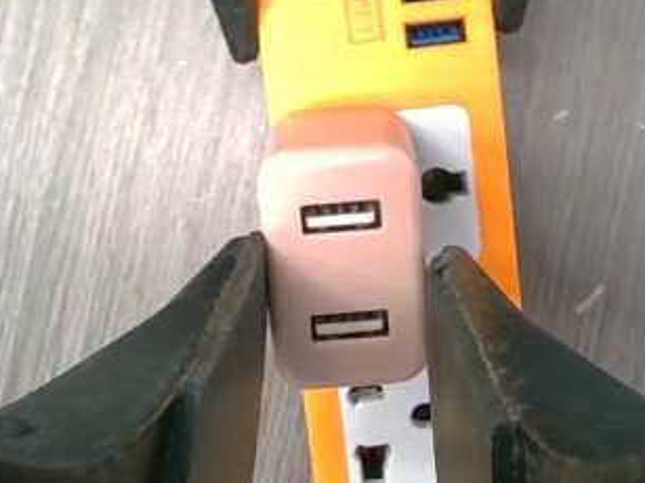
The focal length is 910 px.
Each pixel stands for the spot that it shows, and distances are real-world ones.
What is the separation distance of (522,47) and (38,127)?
0.13 metres

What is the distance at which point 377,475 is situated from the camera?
7.30 inches

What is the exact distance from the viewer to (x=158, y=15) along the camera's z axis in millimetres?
239

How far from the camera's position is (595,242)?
9.29 inches

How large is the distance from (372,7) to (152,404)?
117 millimetres

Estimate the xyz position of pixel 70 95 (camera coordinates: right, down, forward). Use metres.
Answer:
(-0.067, -0.039, 0.242)

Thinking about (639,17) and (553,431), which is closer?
(553,431)

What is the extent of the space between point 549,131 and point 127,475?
190 mm

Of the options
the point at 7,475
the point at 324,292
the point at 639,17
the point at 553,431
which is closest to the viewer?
the point at 7,475

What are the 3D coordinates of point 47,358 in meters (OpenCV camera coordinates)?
(-0.072, 0.030, 0.248)

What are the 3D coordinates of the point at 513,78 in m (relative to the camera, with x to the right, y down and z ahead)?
(0.050, -0.043, 0.235)

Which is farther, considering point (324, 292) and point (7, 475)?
point (324, 292)

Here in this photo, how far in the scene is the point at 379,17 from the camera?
18.0 cm

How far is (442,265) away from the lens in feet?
0.43

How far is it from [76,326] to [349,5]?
11.9cm

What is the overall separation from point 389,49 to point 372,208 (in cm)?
5.1

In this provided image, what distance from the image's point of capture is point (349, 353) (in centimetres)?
14.6

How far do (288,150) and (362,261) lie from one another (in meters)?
0.02

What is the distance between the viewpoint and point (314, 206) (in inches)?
5.58

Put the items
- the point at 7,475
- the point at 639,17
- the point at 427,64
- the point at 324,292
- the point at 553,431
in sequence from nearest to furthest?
1. the point at 7,475
2. the point at 553,431
3. the point at 324,292
4. the point at 427,64
5. the point at 639,17

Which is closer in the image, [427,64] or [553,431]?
[553,431]

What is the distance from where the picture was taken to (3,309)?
24.7cm

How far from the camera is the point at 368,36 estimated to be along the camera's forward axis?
18.0 cm
